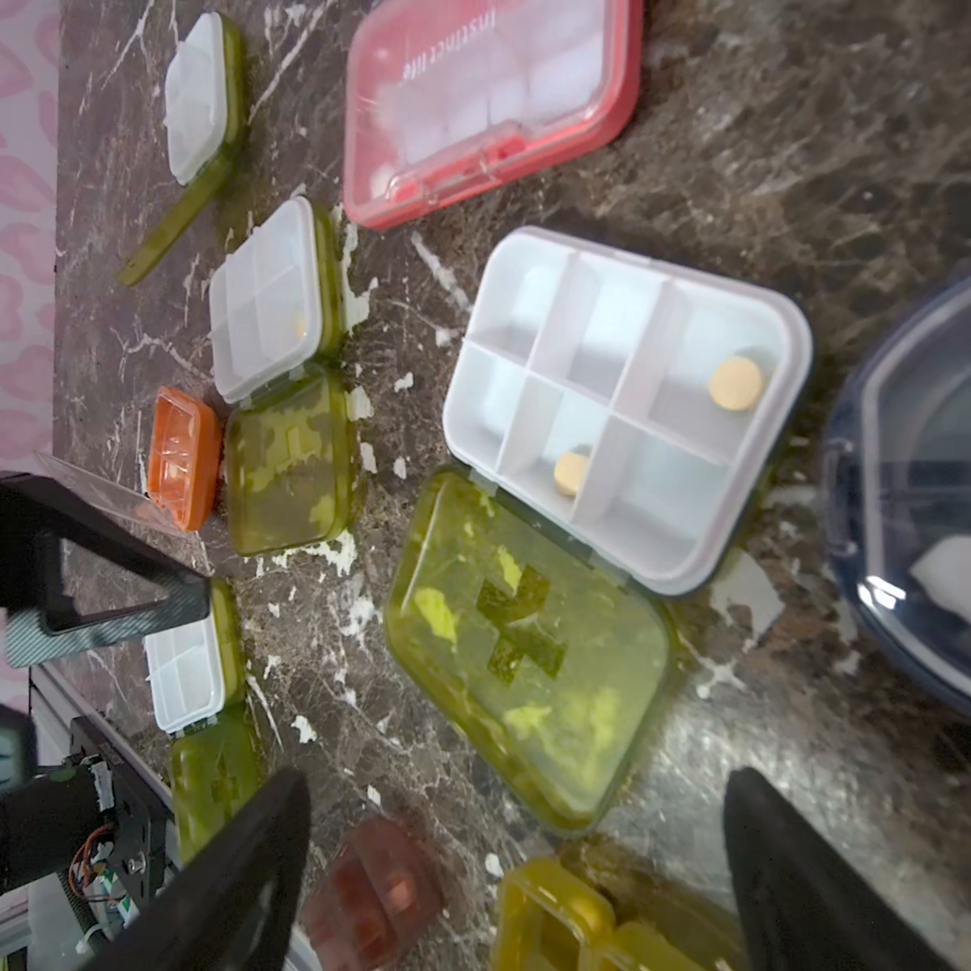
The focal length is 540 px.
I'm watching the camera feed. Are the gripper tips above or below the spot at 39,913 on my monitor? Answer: Above
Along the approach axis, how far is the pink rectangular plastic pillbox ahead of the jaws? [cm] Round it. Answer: 15 cm
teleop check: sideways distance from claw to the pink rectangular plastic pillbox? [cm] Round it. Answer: Left: 1 cm
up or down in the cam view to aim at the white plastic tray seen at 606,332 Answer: Up
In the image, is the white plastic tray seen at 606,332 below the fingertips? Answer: No
